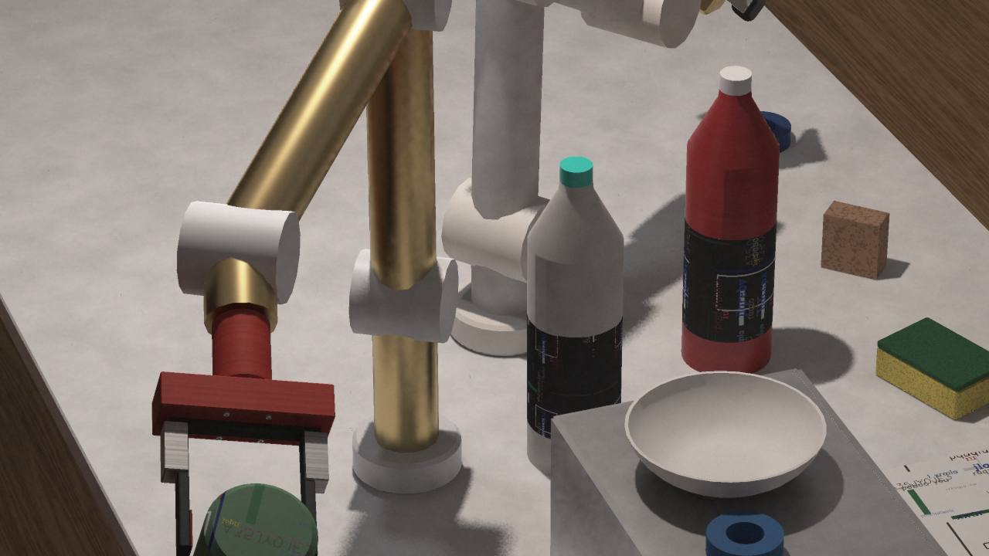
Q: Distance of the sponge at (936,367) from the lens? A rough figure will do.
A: roughly 3.5m
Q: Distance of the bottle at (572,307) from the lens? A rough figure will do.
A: roughly 3.3m
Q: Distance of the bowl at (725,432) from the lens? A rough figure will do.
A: roughly 3.2m
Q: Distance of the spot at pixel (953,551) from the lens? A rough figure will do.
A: roughly 3.3m
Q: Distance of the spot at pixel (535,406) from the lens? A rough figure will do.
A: roughly 3.4m
